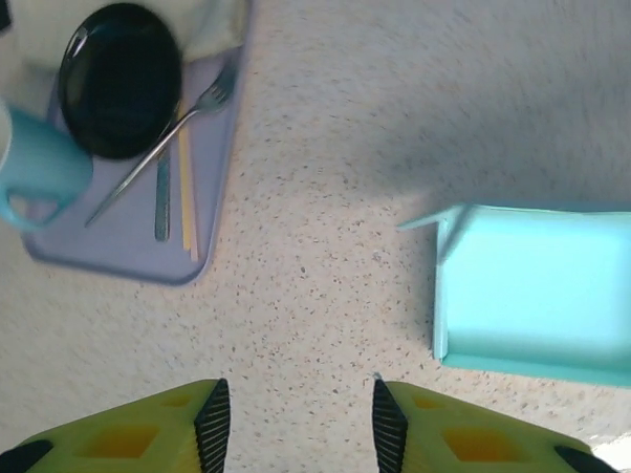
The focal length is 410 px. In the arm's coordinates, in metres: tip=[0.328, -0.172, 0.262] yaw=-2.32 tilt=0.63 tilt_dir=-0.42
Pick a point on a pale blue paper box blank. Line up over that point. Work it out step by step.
Pale blue paper box blank: pixel (534, 280)
Spot straight below the gripper: (373, 329)
Gap right in the image ≈ 0.121 m
Gap up in the image ≈ 0.039 m
Image right, in the arm's axes = (cos(yaw), sin(yaw)) = (cos(-2.32), sin(-2.32)) = (-0.681, -0.732)
Image up, in the arm's axes = (-sin(yaw), cos(yaw)) = (0.732, -0.681)
Move = gap right × image right + gap up × image up = 0.121 × (-0.681, -0.732) + 0.039 × (0.732, -0.681) = (-0.054, -0.115) m
New position = tip + move = (0.328, -0.172) + (-0.054, -0.115) = (0.274, -0.287) m
Length of the move = √((-0.054)² + (-0.115)²) = 0.127 m
Already lined up (within 0.02 m)? 0.127 ≥ 0.02, so no
